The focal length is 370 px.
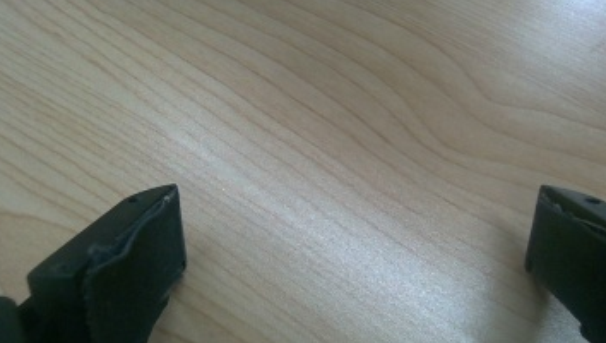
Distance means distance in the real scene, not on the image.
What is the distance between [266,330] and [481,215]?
6.6 cm

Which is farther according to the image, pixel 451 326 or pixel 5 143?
pixel 5 143

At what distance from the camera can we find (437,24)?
137 millimetres

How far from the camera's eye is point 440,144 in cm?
11.3

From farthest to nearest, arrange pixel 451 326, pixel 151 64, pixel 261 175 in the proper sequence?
1. pixel 151 64
2. pixel 261 175
3. pixel 451 326

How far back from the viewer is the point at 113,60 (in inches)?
5.29

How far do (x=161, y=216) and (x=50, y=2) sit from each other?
12.5 centimetres

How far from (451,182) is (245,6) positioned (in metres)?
0.10

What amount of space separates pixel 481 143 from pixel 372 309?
2.41 inches

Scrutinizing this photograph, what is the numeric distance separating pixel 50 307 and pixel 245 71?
0.09m

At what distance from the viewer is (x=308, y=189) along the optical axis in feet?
0.35

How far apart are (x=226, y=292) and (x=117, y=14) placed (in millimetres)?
115

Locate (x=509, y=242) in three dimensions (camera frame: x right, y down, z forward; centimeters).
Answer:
(5.6, 1.9, 9.8)

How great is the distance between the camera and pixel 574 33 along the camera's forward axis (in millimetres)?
133

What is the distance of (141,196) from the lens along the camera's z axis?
79 millimetres

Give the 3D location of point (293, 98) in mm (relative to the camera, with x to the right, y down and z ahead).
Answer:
(-3, -24, 123)

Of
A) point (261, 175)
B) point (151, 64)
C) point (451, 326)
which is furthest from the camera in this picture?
point (151, 64)

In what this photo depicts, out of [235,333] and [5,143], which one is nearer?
[235,333]

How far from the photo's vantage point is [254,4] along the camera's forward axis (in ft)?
0.48

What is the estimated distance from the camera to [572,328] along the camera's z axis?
0.09 meters

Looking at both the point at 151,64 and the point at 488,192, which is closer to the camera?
the point at 488,192

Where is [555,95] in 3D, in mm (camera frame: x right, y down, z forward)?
(84, -26, 120)

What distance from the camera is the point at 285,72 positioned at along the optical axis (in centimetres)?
12.9
